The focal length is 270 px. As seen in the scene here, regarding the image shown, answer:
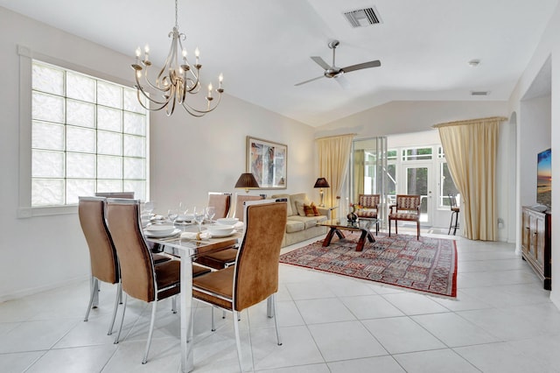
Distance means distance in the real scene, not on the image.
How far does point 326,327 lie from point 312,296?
61 centimetres

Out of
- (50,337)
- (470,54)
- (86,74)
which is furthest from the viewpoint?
(470,54)

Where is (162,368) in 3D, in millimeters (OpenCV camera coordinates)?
(-725, 1118, 1672)

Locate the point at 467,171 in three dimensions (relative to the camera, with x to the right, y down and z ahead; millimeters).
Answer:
(3839, -313, 5555)

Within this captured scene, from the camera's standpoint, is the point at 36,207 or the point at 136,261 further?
the point at 36,207

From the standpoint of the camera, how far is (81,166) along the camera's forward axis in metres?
3.21

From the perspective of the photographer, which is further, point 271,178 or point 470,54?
point 271,178

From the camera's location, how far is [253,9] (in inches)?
114

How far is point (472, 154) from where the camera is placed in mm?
5488

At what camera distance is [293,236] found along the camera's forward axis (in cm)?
509

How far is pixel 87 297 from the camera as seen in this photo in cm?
272

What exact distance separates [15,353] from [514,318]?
3754 millimetres

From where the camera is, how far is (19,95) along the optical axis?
2.70m

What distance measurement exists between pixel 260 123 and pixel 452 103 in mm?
4070

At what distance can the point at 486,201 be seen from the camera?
536 cm

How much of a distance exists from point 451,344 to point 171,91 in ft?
9.66

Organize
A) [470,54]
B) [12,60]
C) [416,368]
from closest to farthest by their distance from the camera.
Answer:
[416,368] < [12,60] < [470,54]

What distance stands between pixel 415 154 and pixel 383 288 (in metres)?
6.06

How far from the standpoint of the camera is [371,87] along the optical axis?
546 centimetres

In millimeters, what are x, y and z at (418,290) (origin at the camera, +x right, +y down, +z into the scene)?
(1471, 1100, 2881)

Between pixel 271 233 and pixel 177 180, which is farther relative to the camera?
pixel 177 180

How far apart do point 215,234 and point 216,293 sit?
376mm

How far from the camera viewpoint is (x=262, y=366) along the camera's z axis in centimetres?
170
